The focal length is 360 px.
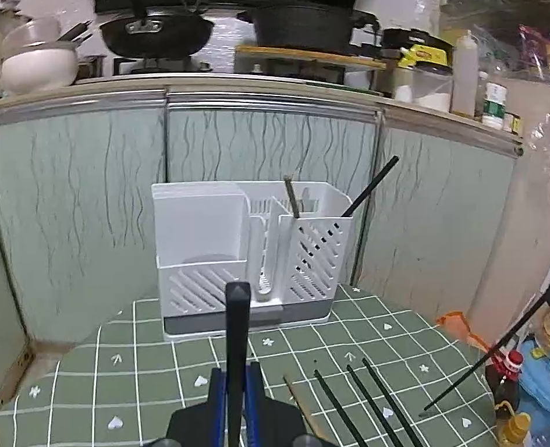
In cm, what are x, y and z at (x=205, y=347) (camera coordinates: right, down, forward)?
(-8.5, 15.3, 41.9)

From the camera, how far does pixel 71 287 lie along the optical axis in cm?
79.3

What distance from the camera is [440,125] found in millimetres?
756

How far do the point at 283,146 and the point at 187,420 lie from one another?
706 millimetres

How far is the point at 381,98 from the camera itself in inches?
28.95

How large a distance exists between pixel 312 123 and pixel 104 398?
2.086 feet

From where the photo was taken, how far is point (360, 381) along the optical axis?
1.291 ft

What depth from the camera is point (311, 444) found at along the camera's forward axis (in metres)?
0.067

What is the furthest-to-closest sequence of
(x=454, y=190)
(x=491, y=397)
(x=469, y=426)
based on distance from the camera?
(x=454, y=190) > (x=491, y=397) > (x=469, y=426)

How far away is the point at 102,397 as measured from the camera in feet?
1.033

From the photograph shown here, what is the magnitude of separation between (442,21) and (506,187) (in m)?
0.761

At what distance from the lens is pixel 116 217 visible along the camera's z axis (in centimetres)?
74.9

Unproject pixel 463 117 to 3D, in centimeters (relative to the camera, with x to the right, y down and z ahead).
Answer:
(46.3, -27.7, 77.0)

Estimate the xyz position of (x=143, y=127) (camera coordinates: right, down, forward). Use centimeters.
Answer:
(-26.3, -20.7, 69.0)

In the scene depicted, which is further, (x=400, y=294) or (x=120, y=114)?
(x=400, y=294)

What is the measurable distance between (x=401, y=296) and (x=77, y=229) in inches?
33.01

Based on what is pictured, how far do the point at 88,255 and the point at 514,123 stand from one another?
45.61 inches

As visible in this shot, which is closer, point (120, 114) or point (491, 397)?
point (491, 397)

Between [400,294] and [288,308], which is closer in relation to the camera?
[288,308]

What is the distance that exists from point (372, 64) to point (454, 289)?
65.4 cm

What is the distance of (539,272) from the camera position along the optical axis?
2.422 ft

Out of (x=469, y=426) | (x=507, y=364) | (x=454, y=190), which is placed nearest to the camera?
(x=469, y=426)

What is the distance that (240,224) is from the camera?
41.2 centimetres
